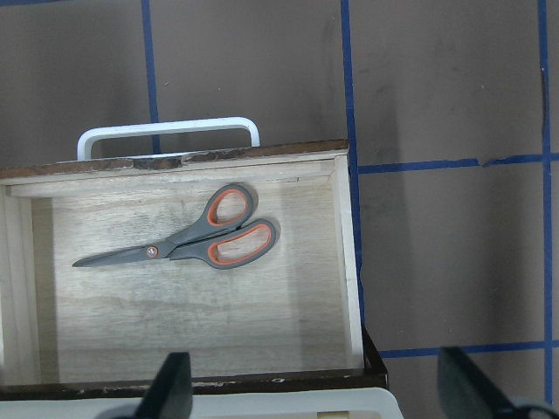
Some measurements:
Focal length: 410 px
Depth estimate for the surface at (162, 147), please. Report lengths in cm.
50.1 cm.

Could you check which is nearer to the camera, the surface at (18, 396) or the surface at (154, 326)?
The surface at (18, 396).

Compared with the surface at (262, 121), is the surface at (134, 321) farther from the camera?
No.

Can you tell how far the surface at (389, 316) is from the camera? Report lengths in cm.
51.2 cm.

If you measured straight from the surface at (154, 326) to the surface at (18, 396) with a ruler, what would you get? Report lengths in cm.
11.8 cm.

